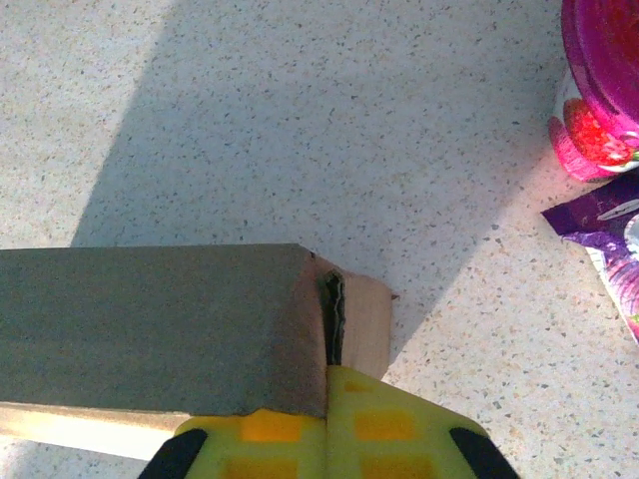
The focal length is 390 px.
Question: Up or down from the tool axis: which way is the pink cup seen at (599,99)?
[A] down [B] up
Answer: B

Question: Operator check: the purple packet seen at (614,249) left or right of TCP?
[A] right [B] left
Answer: A

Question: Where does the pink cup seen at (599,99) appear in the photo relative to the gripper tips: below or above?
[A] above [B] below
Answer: A

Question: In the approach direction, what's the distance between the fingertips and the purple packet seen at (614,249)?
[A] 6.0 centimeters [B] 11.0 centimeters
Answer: B

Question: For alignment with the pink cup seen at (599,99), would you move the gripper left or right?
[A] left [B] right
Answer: B

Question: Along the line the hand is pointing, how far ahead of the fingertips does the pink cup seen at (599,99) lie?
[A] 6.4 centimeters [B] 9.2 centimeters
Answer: B

